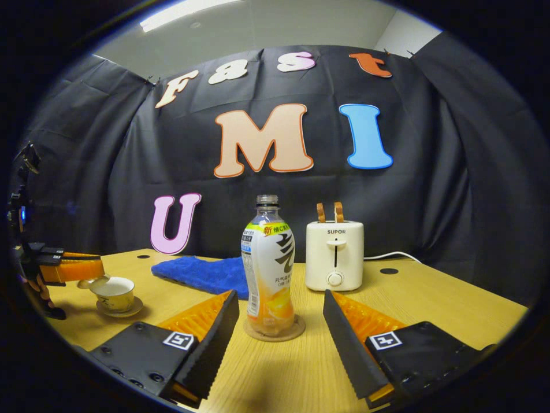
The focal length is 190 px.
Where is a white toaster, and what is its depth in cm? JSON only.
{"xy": [334, 255], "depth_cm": 35.1}
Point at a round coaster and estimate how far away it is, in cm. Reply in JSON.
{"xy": [274, 332], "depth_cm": 20.1}
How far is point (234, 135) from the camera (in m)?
0.68
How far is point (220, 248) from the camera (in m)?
0.70
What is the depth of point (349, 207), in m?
0.59
